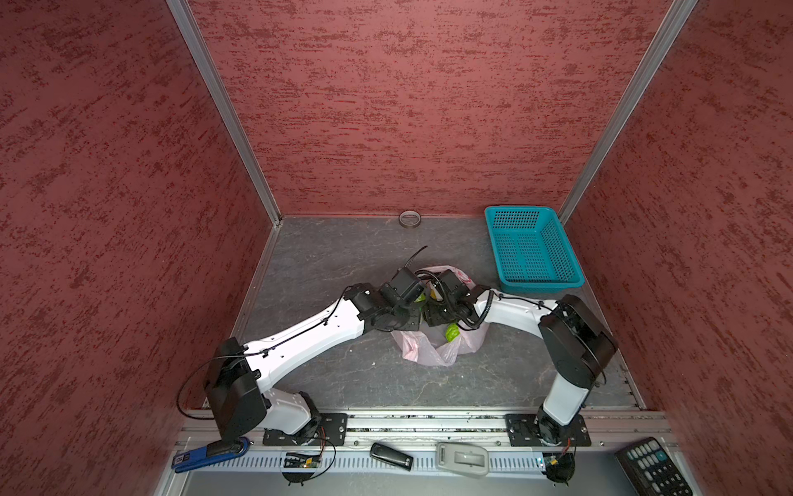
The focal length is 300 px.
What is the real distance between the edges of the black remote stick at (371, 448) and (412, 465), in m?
0.108
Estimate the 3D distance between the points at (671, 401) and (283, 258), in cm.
123.1
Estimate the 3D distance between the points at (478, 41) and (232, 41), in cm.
64.6
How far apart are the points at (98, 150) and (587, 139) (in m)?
1.273
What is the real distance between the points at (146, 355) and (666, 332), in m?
1.246
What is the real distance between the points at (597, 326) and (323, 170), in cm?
95.8
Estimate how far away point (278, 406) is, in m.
0.525
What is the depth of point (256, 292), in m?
1.041
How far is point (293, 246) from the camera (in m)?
1.139
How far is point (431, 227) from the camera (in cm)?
121.2
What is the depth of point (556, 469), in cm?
70.5
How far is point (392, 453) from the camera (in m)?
0.699
